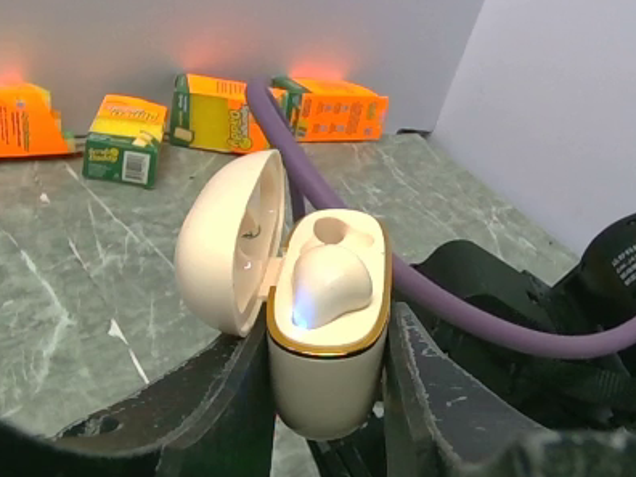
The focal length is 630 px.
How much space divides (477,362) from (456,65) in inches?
33.63

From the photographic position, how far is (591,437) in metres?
0.04

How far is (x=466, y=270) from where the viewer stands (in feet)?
0.75

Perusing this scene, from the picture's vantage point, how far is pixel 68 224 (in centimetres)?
60.8

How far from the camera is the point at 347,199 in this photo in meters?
0.79

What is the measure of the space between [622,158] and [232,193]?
81.4 centimetres

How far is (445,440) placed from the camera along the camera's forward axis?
7.2cm

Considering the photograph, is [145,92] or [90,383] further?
[145,92]

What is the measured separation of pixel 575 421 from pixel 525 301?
0.06m

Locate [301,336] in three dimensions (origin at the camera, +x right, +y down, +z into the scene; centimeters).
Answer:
(-0.3, 1.7, 10.9)

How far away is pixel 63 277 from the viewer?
549 millimetres

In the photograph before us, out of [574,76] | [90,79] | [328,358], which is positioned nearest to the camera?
[328,358]

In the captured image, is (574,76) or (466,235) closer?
(466,235)

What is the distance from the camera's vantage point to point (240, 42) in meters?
0.82

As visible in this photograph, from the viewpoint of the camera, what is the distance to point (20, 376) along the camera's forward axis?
45.5cm

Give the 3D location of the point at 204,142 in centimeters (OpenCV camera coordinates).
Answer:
(-13.9, -11.9, 78.8)

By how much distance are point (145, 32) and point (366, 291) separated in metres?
0.71

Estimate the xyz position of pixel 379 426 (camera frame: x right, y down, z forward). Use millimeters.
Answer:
(33, 99, 329)

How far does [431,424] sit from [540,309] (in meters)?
0.19

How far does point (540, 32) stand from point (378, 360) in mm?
885

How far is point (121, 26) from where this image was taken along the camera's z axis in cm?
72.7

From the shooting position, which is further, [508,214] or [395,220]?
[508,214]

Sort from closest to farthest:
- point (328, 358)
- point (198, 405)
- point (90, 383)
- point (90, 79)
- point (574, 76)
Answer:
point (198, 405)
point (328, 358)
point (90, 383)
point (90, 79)
point (574, 76)
